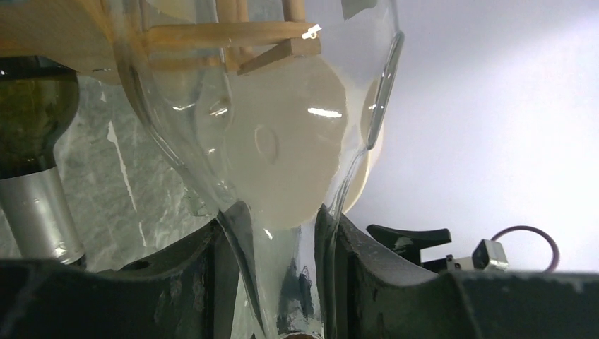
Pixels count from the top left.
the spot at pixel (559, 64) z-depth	70.3 centimeters
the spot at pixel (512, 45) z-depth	71.9 centimeters
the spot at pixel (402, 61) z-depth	79.9 centimeters
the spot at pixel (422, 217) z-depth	90.9 centimeters
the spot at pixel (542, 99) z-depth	73.3 centimeters
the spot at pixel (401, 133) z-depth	85.5 centimeters
